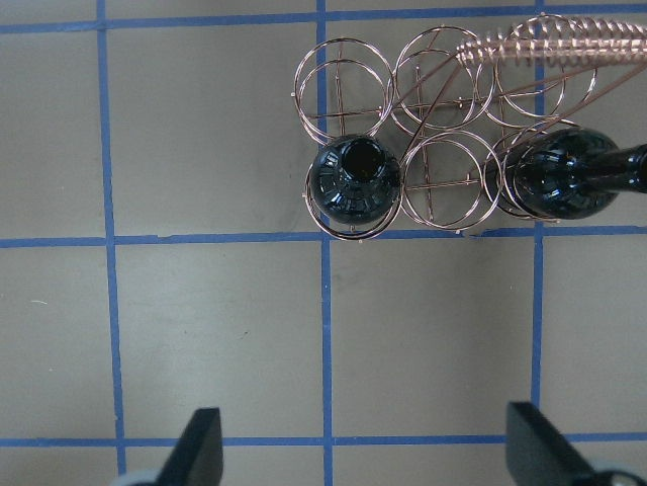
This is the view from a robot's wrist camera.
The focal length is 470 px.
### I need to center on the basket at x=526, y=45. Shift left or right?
Right, that's it.

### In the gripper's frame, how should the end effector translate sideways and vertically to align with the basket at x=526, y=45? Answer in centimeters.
You'd move 7.1 cm right and 13.8 cm up.

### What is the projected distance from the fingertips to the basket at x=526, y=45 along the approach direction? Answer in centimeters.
Around 4.7 cm forward.

